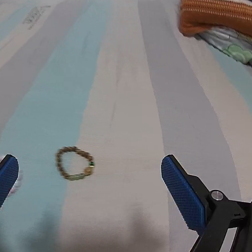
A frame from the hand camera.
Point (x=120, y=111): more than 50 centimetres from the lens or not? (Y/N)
N
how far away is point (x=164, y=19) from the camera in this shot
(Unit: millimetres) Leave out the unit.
733
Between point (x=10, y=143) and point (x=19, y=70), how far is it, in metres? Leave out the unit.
0.254
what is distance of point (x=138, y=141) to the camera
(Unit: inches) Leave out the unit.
12.0
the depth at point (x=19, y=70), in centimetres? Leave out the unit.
41.0
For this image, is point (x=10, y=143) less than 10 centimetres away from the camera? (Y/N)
N
